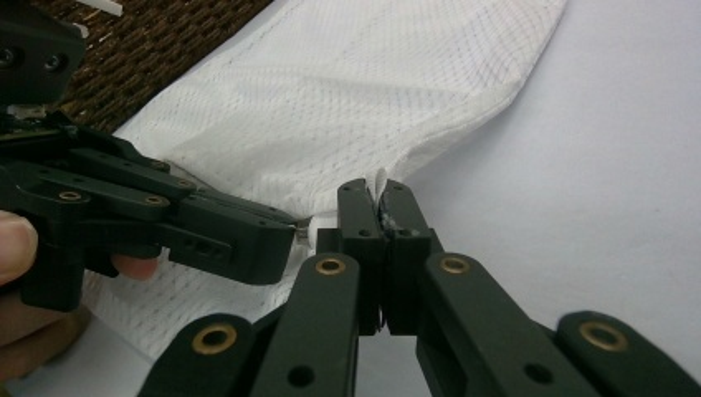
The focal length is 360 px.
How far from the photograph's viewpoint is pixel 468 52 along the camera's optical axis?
205mm

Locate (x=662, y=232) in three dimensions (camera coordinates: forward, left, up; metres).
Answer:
(0.118, -0.104, -0.011)

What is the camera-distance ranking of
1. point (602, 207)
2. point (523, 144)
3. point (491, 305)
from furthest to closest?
1. point (523, 144)
2. point (602, 207)
3. point (491, 305)

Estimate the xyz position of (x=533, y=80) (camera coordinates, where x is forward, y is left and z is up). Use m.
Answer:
(0.187, -0.097, 0.062)

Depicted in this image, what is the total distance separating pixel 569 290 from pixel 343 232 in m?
0.083

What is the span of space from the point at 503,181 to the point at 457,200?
0.070 ft

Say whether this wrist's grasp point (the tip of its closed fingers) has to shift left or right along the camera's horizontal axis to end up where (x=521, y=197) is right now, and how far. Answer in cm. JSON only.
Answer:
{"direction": "right", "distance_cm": 6.1}

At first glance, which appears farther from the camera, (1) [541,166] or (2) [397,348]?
(1) [541,166]

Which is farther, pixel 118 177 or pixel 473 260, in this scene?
pixel 118 177

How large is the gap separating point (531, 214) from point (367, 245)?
0.287 ft

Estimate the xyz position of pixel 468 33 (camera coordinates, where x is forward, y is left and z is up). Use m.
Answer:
(0.213, -0.071, 0.099)

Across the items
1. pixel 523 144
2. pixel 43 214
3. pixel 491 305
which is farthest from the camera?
pixel 523 144

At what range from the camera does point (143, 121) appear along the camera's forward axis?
11.91 inches

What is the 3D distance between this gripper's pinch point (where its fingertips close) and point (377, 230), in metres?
0.027

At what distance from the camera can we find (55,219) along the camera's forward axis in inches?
4.23

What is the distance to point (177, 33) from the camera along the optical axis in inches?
13.60

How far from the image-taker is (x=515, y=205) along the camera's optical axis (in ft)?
0.470

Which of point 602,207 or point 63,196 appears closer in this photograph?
point 63,196

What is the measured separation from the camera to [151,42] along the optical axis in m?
0.327

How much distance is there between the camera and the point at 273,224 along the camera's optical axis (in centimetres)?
11.3

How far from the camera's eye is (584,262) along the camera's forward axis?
4.74 inches

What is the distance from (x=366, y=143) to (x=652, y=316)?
0.126m

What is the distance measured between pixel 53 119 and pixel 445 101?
180mm

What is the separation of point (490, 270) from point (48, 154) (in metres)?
0.175

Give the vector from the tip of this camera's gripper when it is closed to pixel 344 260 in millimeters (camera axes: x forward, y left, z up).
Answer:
(-36, 10, -5)

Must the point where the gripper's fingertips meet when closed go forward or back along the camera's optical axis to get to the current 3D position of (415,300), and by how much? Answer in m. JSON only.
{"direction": "back", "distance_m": 0.031}

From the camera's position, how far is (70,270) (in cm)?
12.5
